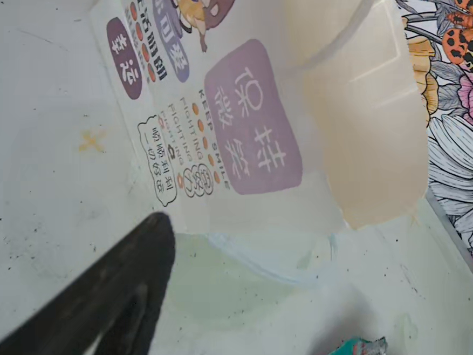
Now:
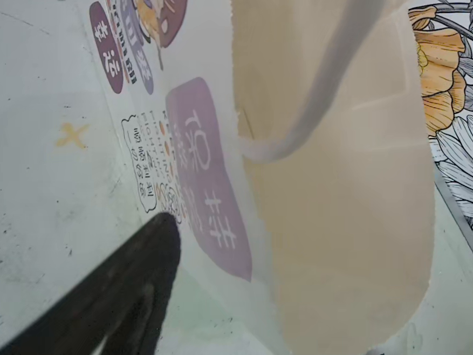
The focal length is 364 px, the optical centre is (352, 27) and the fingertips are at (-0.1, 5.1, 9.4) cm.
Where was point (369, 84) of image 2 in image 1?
[366, 58]
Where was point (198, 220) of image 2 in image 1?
[242, 164]
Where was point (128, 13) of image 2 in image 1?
[165, 14]
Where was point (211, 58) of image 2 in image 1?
[266, 21]
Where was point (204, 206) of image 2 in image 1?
[253, 144]
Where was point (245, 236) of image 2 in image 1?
[296, 149]
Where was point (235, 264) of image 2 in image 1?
[284, 179]
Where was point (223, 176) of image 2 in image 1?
[276, 108]
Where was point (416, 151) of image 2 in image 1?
[412, 101]
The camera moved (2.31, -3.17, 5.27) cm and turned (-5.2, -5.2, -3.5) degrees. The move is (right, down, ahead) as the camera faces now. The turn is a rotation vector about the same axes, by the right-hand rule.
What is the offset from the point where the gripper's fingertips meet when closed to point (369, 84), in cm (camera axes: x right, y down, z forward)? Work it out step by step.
Match in image 1: (366, 58)
Lens distortion: small
Without the rotation = (366, 58) rotated by (5.2, 5.2, 3.5) degrees = (398, 27)
Parallax in y = 27 - 84 = -57 px
Pixels from centre = 27 - 27 = 0 px
Depth = (focal length * move down - pixels from centre * move ahead) / parallax = (364 * (-3.17) - 0 * 5.27) / (-57) = (-1153.88 - 0) / (-57) = -1153.88 / (-57) = 20.2 cm
Right of the camera ~ 0.9 cm
Down from the camera ~ 3.0 cm
Offset = (right, down, depth) - fingertips = (0.9, 3.0, 20.2) - (-0.1, 5.1, 9.4) = (1.0, -2.1, 10.8) cm
Between the fingers? no
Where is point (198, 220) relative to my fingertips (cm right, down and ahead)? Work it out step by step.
Match in image 1: (242, 164)
Lens distortion: small
Without the rotation = (242, 164) rotated by (5.2, 5.2, 3.5) degrees = (273, 119)
Parallax in y = 119 - 220 = -101 px
Pixels from centre = 119 - 27 = 92 px
Depth = (focal length * move down - pixels from centre * move ahead) / parallax = (364 * (-3.17) - 92 * 5.27) / (-101) = (-1153.88 - 484.84) / (-101) = -1638.72 / (-101) = 16.2 cm
Right of the camera ~ -6.9 cm
Down from the camera ~ 8.1 cm
Offset = (right, down, depth) - fingertips = (-6.9, 8.1, 16.2) - (-0.1, 5.1, 9.4) = (-6.8, 3.0, 6.8) cm
Between the fingers? no
